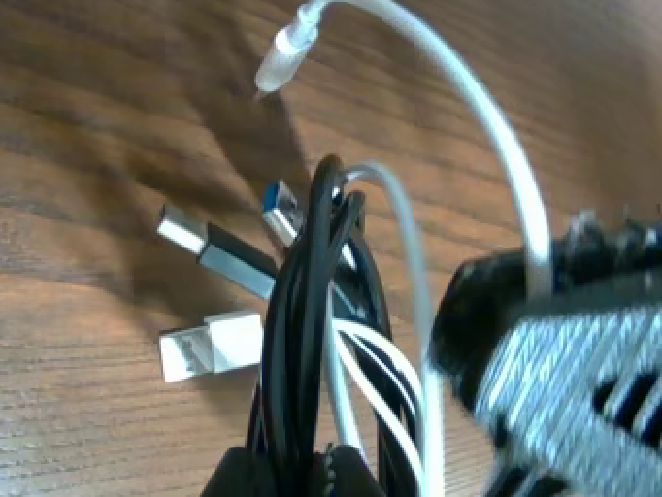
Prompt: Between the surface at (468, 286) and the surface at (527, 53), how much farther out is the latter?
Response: Around 204 millimeters.

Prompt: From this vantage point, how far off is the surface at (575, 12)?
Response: Around 308 millimeters.

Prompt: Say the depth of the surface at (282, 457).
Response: Around 86 millimeters.

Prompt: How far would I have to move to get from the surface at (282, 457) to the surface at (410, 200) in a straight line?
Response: Around 165 millimeters.

